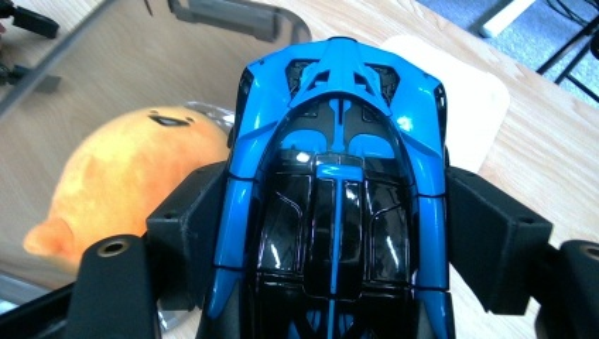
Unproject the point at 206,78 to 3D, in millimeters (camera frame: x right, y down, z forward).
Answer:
(-111, -110, 370)

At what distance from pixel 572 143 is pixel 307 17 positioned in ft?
1.196

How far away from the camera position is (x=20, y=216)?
28.1 centimetres

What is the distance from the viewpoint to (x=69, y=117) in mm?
335

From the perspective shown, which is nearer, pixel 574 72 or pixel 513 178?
pixel 513 178

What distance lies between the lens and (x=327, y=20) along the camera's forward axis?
43.0cm

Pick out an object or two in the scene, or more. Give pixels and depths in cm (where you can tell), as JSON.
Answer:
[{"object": "plush", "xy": [120, 175]}, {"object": "container", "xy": [85, 64], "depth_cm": 37.2}]

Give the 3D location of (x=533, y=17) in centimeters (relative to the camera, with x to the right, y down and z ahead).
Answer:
(110.2, -71.3, 143.4)

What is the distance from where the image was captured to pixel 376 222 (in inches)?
3.25

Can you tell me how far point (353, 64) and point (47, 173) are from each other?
34.0cm

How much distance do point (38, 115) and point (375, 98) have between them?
394mm

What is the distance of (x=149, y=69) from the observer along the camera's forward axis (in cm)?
37.2

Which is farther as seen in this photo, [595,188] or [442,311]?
[595,188]

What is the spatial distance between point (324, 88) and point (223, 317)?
6.7 cm

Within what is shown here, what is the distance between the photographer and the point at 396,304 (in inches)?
3.03

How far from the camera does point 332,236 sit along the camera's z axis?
0.080 m

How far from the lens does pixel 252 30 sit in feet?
0.844

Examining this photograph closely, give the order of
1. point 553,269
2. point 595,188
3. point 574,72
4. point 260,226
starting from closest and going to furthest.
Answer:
point 553,269 < point 260,226 < point 595,188 < point 574,72
